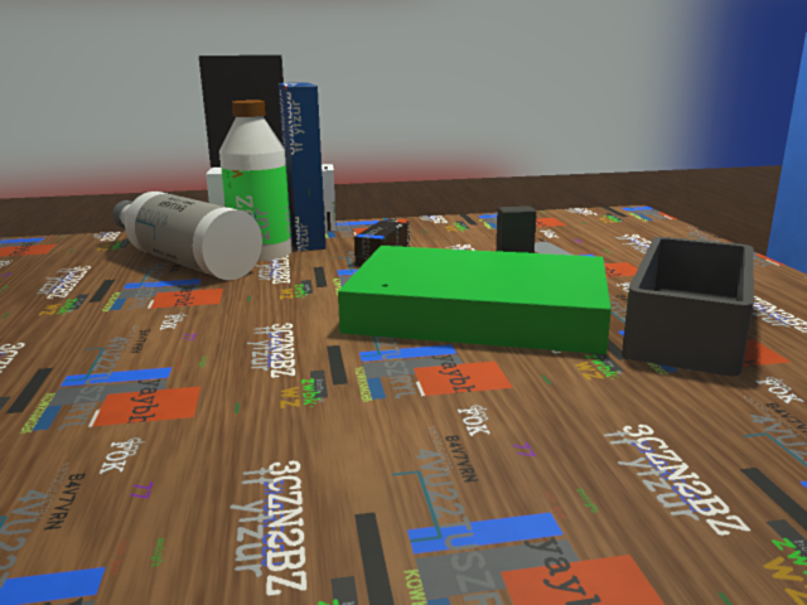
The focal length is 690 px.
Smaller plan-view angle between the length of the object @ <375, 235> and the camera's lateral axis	70°
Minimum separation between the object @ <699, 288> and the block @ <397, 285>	1 cm
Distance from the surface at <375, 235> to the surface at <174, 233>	18 cm
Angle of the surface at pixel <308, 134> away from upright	0°
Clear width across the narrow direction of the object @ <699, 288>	6 cm
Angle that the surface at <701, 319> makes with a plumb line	0°
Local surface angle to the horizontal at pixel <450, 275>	0°
